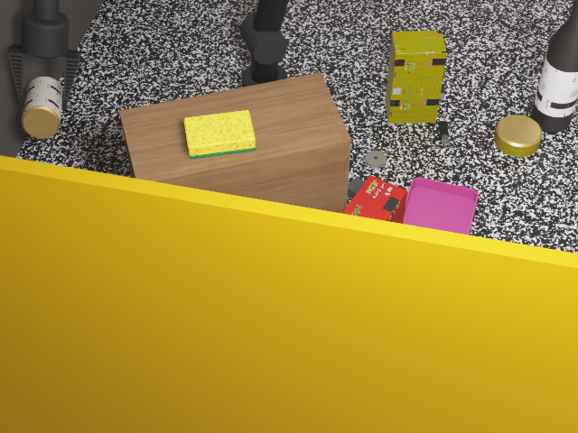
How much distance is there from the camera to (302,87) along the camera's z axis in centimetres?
151.5

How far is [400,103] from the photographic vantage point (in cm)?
183.4

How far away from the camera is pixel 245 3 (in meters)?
2.12

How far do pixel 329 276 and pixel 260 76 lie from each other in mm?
815

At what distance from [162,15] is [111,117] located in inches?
12.65

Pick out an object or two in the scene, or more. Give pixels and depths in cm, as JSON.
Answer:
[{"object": "box", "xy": [414, 76], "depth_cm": 178.3}, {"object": "sponge", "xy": [219, 134], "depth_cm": 141.2}]

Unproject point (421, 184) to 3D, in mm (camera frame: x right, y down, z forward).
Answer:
(239, -58, 1760)

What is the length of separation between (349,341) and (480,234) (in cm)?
53.9

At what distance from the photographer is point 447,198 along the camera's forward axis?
1746 mm

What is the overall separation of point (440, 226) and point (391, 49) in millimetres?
347

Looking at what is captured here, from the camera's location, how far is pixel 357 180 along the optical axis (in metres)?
1.75

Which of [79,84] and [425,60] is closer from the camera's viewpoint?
[425,60]

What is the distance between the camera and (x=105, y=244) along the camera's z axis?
3.940 ft

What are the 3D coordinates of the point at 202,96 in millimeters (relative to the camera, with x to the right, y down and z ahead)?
(-133, -186, 1503)

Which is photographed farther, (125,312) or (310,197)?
(310,197)

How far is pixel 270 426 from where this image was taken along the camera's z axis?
57.53 inches

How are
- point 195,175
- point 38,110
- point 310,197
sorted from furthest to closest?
point 38,110 → point 310,197 → point 195,175

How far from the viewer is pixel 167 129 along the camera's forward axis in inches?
57.33
